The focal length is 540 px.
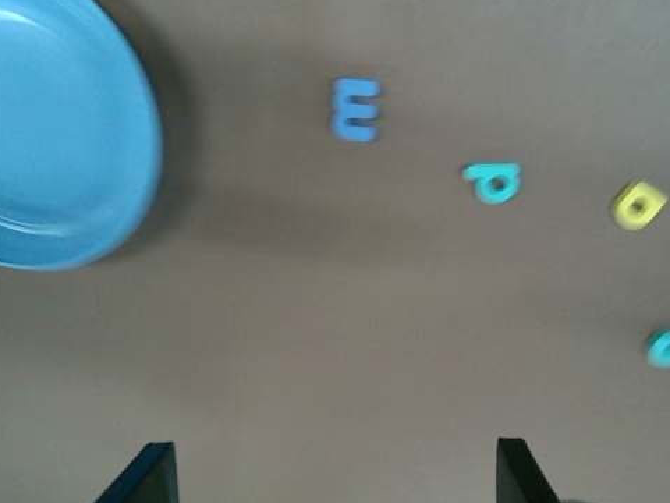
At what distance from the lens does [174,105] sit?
0.343 m

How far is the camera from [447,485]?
0.446 metres

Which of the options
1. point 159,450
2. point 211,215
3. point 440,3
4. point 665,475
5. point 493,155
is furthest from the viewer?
point 665,475

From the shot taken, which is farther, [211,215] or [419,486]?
[419,486]

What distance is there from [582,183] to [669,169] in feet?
0.174

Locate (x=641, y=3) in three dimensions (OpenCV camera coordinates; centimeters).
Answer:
(17.2, -13.9, 28.8)

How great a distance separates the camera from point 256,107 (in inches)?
13.29

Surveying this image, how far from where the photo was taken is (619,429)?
40.5 centimetres

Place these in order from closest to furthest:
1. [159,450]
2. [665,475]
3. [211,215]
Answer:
1. [159,450]
2. [211,215]
3. [665,475]

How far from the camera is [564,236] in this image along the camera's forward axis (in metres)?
0.347

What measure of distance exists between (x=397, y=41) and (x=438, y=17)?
2.6 cm

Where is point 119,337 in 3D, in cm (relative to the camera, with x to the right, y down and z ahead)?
(-16.3, 6.5, 42.1)

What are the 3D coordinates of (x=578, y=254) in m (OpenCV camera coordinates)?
(0.164, 0.002, 0.351)

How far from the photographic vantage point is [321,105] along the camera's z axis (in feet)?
1.091

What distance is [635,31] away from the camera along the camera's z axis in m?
0.293

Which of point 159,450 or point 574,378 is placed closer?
point 159,450

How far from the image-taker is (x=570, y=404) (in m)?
0.400

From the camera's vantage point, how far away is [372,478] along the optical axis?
0.452 metres

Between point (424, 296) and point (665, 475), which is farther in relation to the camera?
point (665, 475)

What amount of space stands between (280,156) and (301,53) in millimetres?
65

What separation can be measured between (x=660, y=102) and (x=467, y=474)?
315 mm

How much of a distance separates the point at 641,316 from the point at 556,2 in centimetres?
22.0

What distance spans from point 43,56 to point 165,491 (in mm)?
294
